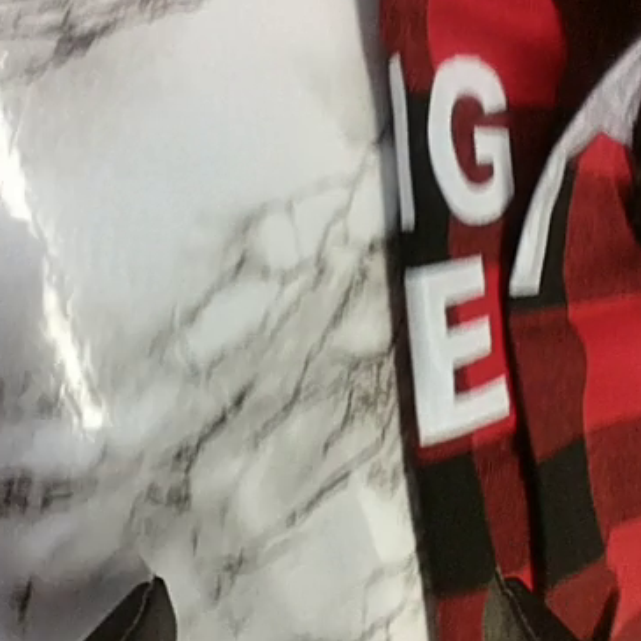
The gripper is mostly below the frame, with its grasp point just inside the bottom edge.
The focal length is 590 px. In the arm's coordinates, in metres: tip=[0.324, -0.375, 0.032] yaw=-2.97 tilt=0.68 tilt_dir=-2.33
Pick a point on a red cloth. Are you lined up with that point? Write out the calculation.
Red cloth: pixel (634, 482)
Spot straight below the gripper: (269, 565)
Offset right in the picture ≈ 0.107 m
Offset up in the picture ≈ -0.002 m
Picture right, in the arm's axes = (cos(yaw), sin(yaw)) = (cos(-2.97), sin(-2.97)) = (-0.985, -0.171)
Picture up, in the arm's axes = (-sin(yaw), cos(yaw)) = (0.171, -0.985)
Move = offset right · picture right + offset up · picture up = 0.107 · (-0.985, -0.171) + (-0.002) · (0.171, -0.985) = (-0.106, -0.016) m
Target = tip + move = (0.324, -0.375) + (-0.106, -0.016) = (0.218, -0.391) m
Length of the move = √((-0.106)² + (-0.016)²) = 0.107 m
Lined up (within 0.02 m)? 0.107 ≥ 0.02, so no
